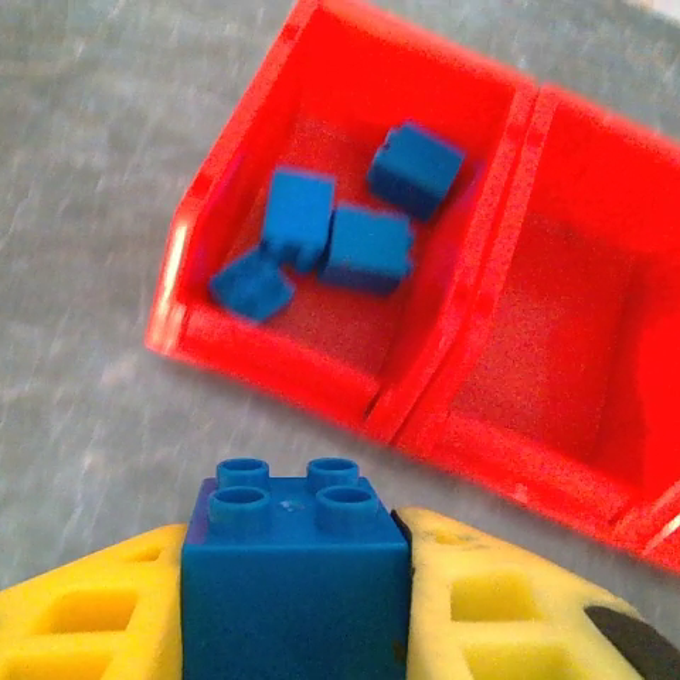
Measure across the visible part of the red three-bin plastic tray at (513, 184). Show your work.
Actual size ≈ 18.5 cm
Edge pixels: (438, 466), (592, 105)
Size in the image = √((592 - 438)² + (466 - 105)²) = 392 px
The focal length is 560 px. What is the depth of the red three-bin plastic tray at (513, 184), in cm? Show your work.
Distance from the camera = focal length · actual size / size in the image = 560 · 18.5 / 392 = 26.4 cm
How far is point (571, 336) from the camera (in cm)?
31.1
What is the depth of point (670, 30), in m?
0.40
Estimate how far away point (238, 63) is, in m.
0.34
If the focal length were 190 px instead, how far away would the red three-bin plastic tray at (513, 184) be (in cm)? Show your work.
Distance from the camera = focal length · actual size / size in the image = 190 · 18.5 / 392 = 9.0 cm
